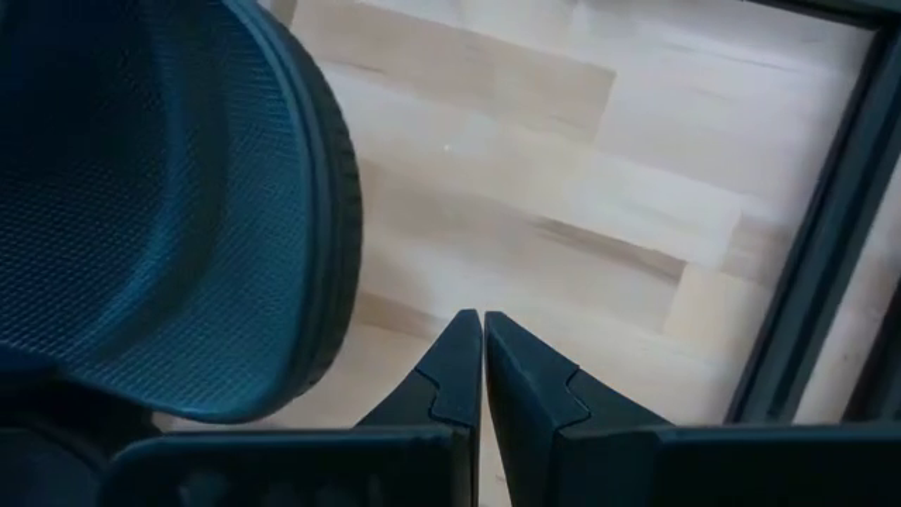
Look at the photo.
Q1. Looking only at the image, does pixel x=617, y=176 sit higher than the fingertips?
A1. Yes.

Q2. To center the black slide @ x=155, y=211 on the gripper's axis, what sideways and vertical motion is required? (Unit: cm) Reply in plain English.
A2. The sideways and vertical offset from the gripper's axis to the black slide @ x=155, y=211 is 7.9 cm to the left and 2.7 cm up.

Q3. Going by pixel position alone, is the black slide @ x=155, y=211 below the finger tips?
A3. No.

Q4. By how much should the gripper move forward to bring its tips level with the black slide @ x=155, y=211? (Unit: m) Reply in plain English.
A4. For the fingertips to be even with the black slide @ x=155, y=211, the arm must advance 0.008 m.

